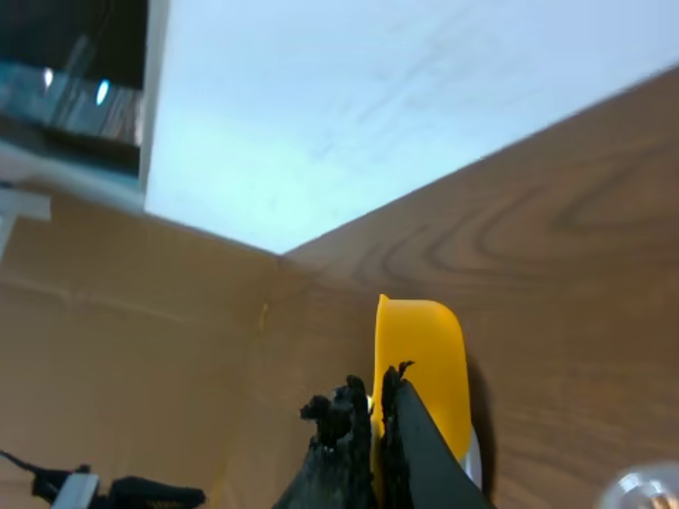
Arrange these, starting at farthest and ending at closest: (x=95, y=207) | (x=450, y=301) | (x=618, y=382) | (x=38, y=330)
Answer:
(x=95, y=207) → (x=38, y=330) → (x=450, y=301) → (x=618, y=382)

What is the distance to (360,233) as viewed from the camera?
0.780 meters

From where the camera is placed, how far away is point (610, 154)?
355 mm

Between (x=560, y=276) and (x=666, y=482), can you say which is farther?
(x=560, y=276)

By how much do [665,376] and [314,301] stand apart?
25.89 inches

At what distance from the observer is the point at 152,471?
104.3cm

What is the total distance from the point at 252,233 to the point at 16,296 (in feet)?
1.670

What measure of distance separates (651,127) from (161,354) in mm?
1044

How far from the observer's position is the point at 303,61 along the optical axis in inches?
16.94

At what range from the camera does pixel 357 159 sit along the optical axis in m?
0.594

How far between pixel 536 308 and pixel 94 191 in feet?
3.400

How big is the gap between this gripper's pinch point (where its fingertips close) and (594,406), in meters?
0.283

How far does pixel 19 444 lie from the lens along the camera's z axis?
0.962 meters

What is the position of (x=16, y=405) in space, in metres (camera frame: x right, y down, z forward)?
(-0.662, 0.309, 0.969)

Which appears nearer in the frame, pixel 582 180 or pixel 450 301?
pixel 582 180

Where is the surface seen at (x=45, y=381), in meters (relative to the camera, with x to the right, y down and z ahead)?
(-0.617, 0.267, 0.994)

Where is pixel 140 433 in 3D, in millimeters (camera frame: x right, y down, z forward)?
(-442, 399, 1044)

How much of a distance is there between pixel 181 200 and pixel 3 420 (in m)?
0.572

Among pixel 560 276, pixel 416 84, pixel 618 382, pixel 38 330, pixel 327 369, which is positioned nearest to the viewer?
pixel 618 382

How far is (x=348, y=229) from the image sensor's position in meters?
0.829

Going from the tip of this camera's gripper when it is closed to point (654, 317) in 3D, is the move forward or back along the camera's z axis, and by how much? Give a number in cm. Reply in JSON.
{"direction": "forward", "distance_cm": 19.3}

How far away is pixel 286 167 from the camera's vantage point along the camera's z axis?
67.5cm

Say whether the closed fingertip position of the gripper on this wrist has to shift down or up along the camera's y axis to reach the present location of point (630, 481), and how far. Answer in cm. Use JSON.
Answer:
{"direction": "down", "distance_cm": 7.1}

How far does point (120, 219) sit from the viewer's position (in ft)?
3.602

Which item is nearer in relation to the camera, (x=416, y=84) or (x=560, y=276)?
(x=560, y=276)

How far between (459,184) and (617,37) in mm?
245

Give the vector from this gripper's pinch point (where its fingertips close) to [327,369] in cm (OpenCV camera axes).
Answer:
(-2.2, 14.9, 63.8)
